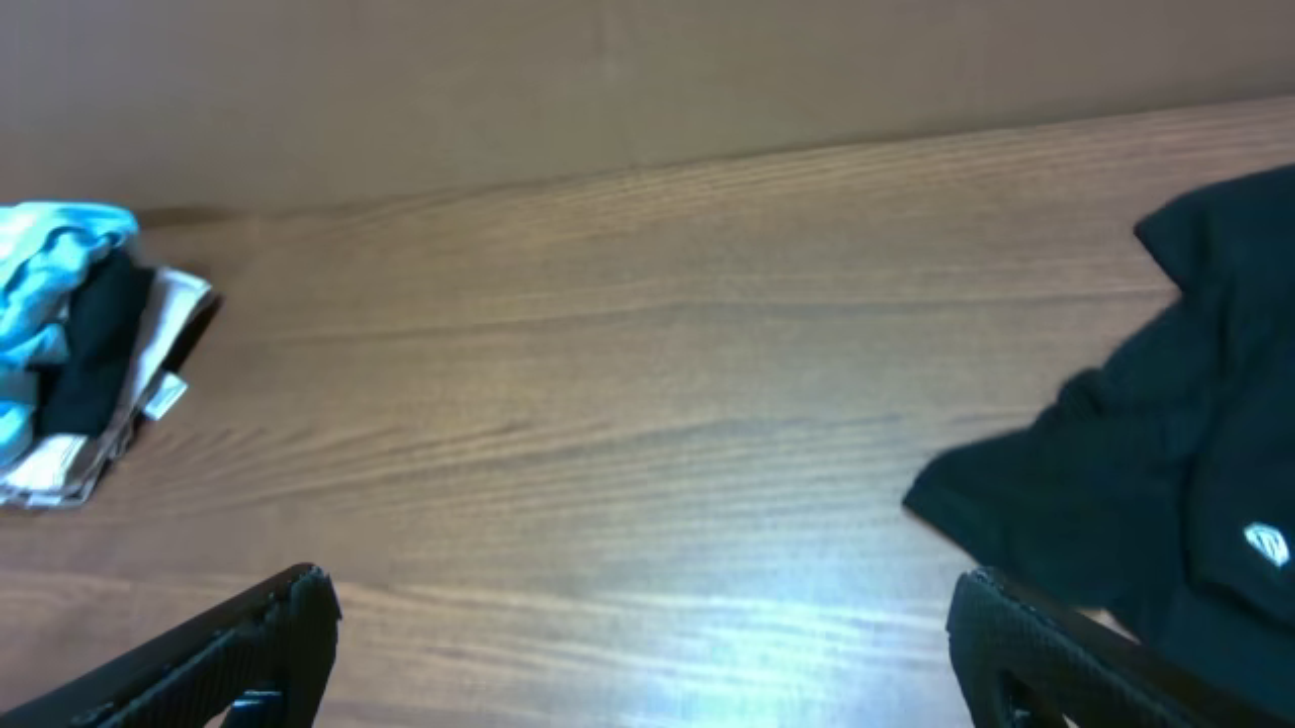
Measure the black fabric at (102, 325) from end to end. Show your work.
Real span ~ 15.6 cm
Opposite edges: (63, 434), (128, 255)
Apparent span = sqrt((128 - 63)**2 + (434 - 255)**2) = 190 px
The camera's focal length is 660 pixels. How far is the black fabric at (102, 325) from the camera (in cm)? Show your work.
Depth = focal length * real span / apparent span = 660 * 15.6 / 190 = 54.2 cm
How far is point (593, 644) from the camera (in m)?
0.401
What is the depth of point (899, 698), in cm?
35.1
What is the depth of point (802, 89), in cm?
51.8
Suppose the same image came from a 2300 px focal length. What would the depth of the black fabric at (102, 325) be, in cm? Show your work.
Depth = focal length * real span / apparent span = 2300 * 15.6 / 190 = 188.8 cm
